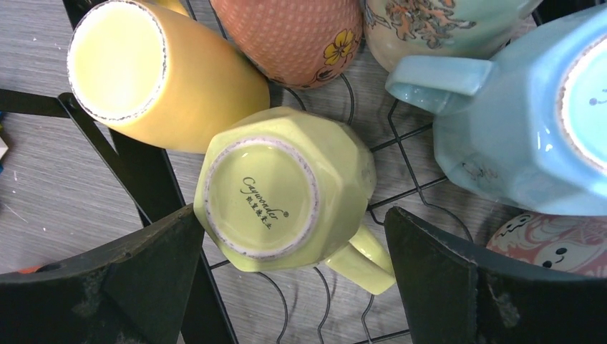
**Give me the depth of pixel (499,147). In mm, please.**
Depth: 112 millimeters.

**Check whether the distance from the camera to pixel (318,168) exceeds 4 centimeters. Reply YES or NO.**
YES

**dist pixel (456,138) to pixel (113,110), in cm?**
Approximately 16.4 centimeters.

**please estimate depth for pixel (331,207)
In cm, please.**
Looks like 10.1 centimeters.

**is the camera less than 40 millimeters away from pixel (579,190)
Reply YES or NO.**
NO

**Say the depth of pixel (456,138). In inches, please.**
6.0 inches, roughly.

